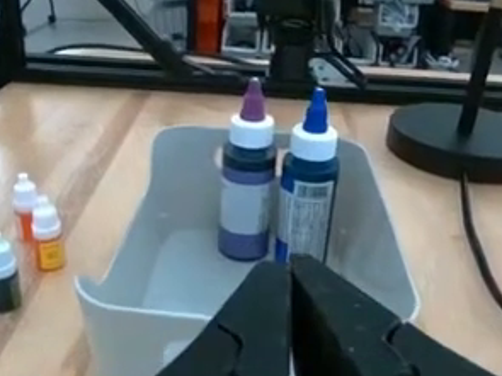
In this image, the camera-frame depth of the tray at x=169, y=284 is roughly 34.3 centimetres.
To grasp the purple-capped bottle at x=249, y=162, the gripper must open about 3.2 centimetres.
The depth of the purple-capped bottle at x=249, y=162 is 33.3 centimetres.
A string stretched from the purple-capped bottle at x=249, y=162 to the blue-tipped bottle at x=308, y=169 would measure 3.6 centimetres.
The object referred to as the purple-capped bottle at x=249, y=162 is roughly 11.7 centimetres long.
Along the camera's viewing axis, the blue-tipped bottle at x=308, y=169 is 32.4 centimetres out.
